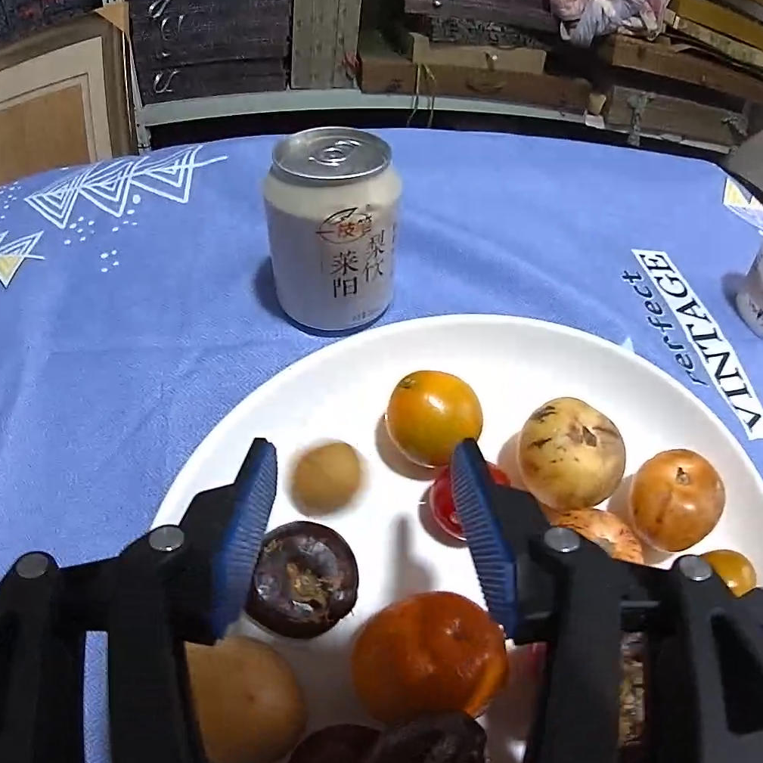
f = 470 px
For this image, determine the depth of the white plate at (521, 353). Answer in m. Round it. About 0.20 m from the camera.
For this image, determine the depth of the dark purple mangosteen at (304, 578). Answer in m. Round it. About 0.13 m from the camera.
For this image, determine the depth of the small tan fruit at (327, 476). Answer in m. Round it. About 0.16 m from the camera.
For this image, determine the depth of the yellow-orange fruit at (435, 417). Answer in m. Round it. About 0.16 m from the camera.
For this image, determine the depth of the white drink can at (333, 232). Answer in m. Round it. About 0.19 m from the camera.
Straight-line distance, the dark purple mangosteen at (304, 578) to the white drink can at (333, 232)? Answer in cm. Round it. They're about 14 cm apart.
